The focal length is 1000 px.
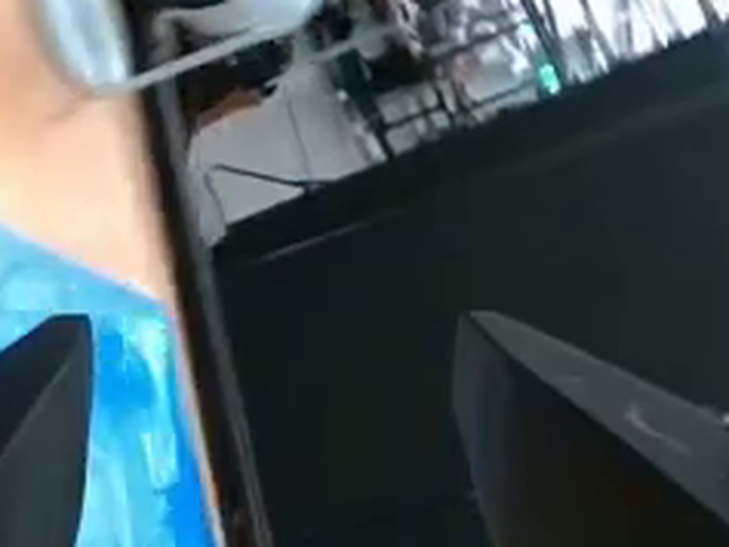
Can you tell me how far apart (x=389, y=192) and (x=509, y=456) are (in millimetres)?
2704

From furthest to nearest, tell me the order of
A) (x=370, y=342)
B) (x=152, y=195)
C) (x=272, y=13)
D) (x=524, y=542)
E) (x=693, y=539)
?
(x=370, y=342)
(x=152, y=195)
(x=272, y=13)
(x=524, y=542)
(x=693, y=539)

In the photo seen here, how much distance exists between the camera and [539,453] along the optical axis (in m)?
0.09

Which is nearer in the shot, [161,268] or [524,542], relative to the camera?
[524,542]

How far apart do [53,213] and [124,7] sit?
0.763 ft

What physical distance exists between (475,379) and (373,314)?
2.35m

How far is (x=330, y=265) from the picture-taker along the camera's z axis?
8.546 feet

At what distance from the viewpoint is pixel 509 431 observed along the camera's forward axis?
9.8 cm

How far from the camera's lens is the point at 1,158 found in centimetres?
43.6

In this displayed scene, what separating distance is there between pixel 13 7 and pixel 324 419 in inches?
72.83

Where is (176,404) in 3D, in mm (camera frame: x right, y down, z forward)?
(-85, 58, 445)

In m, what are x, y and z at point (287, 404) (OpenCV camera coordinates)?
(-0.188, 0.301, 2.355)

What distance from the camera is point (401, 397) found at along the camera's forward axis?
226.6cm

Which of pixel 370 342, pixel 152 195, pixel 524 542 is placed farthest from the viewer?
pixel 370 342

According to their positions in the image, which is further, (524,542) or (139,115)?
(139,115)

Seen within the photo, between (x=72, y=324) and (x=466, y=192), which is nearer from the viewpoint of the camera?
(x=72, y=324)

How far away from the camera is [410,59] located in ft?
16.38

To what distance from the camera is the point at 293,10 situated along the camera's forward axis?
55.7 cm

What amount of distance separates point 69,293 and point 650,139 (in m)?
2.34

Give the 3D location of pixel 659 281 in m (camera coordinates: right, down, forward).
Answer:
(0.610, 0.009, 2.273)

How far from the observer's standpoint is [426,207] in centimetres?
263.1

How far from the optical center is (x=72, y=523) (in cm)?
9.3
